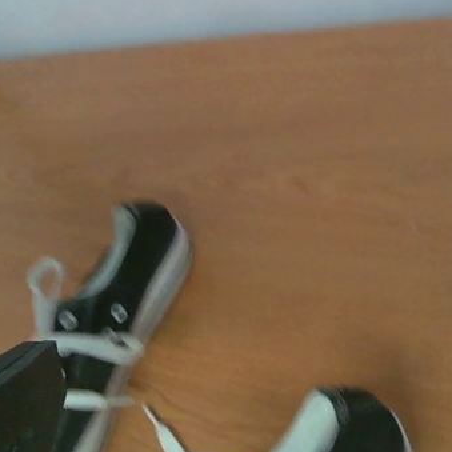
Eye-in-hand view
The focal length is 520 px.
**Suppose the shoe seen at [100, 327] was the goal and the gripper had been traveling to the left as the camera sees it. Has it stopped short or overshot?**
stopped short

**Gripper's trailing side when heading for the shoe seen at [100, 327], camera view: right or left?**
right

